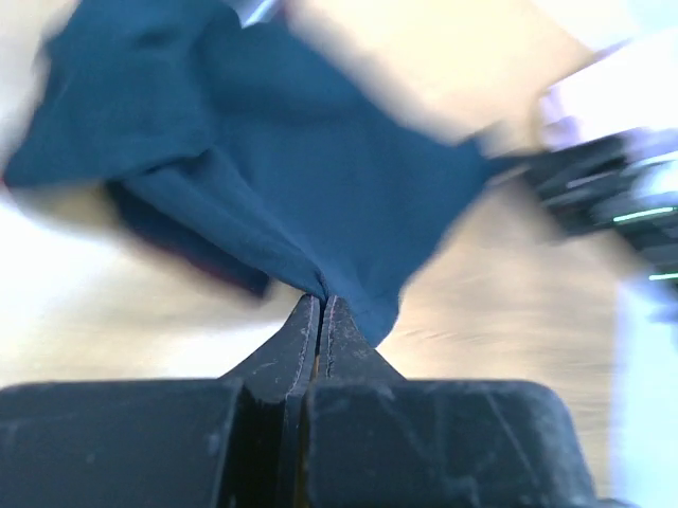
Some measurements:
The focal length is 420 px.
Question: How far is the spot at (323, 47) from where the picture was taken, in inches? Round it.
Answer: 15 in

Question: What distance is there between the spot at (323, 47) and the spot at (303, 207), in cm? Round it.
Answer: 16 cm

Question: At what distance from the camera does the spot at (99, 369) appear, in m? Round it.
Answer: 0.29 m

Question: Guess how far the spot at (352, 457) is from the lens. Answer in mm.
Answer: 30 mm

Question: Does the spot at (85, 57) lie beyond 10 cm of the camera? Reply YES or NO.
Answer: YES

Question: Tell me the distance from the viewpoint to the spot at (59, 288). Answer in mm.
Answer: 280 mm

